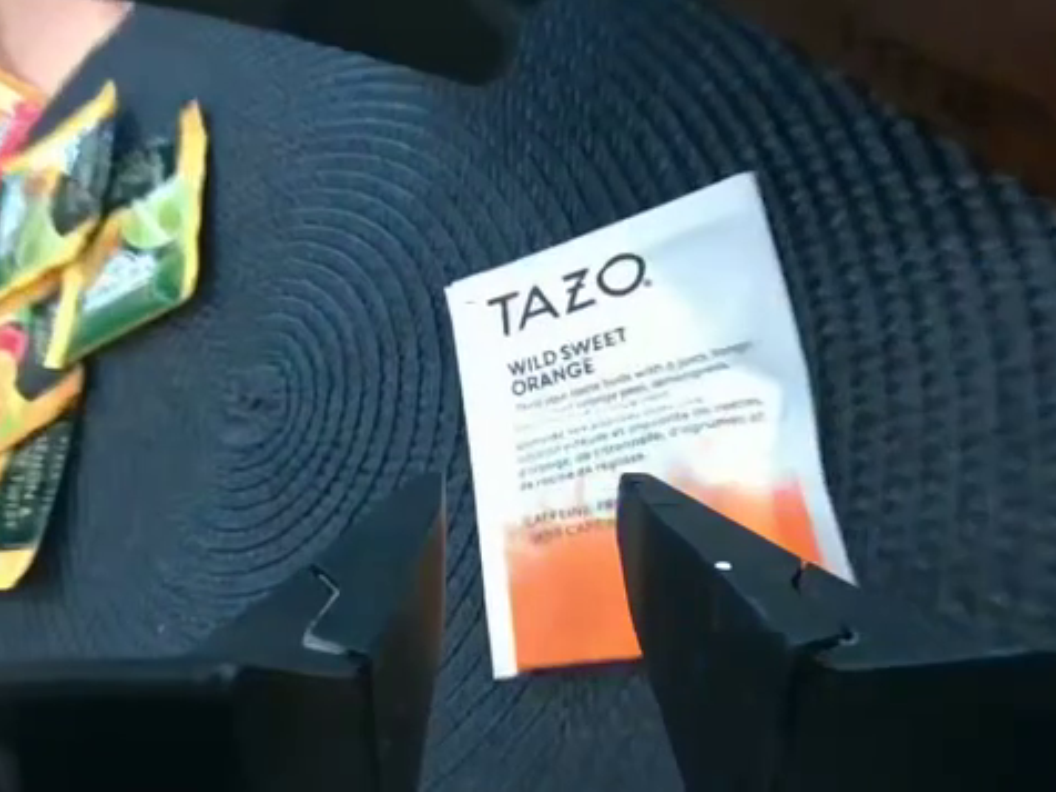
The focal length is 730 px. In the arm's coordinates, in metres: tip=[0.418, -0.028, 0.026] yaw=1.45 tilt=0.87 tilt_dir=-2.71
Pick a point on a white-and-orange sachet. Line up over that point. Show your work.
White-and-orange sachet: at (644, 447)
Going straight down, the gripper lands at: (613, 539)
Error right in the image ≈ 0.006 m
Error up in the image ≈ 0.017 m
Image right, in the arm's axes = (cos(yaw), sin(yaw)) = (cos(1.45), sin(1.45)) = (0.121, 0.993)
Image up, in the arm's axes = (-sin(yaw), cos(yaw)) = (-0.993, 0.121)
Move = error right * image right + error up * image up = 0.006 * (0.121, 0.993) + 0.017 * (-0.993, 0.121) = (-0.016, 0.008) m
New position = tip + move = (0.418, -0.028) + (-0.016, 0.008) = (0.402, -0.020) m
Distance to move = sqrt((-0.016)^2 + 0.008^2) = 0.018 m
Lined up before moving (within 0.02 m)? 0.018 < 0.02, so yes
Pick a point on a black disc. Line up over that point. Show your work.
Black disc: at (282, 438)
Going straight down, the gripper lands at: (613, 539)
Error right in the image ≈ -0.082 m
Error up in the image ≈ 0.030 m
Image right, in the arm's axes = (cos(yaw), sin(yaw)) = (cos(1.45), sin(1.45)) = (0.121, 0.993)
Image up, in the arm's axes = (-sin(yaw), cos(yaw)) = (-0.993, 0.121)
Move = error right * image right + error up * image up = -0.082 * (0.121, 0.993) + 0.030 * (-0.993, 0.121) = (-0.040, -0.078) m
New position = tip + move = (0.418, -0.028) + (-0.040, -0.078) = (0.378, -0.106) m
Distance to move = sqrt((-0.040)^2 + (-0.078)^2) = 0.088 m
Lined up before moving (within 0.02 m)? 0.088 >= 0.02, so no
